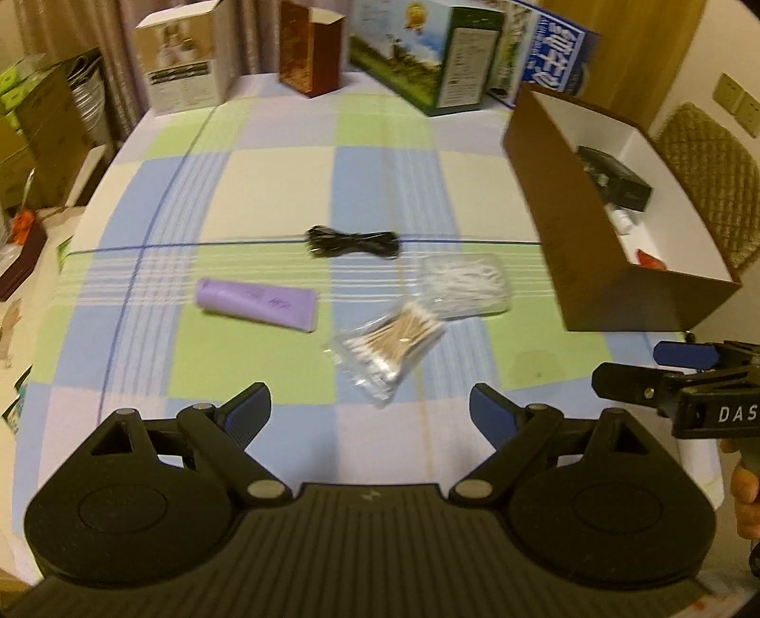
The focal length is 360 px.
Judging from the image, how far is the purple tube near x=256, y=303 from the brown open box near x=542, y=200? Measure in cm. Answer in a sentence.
It's about 34.4 centimetres.

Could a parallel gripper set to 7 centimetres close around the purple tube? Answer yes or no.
yes

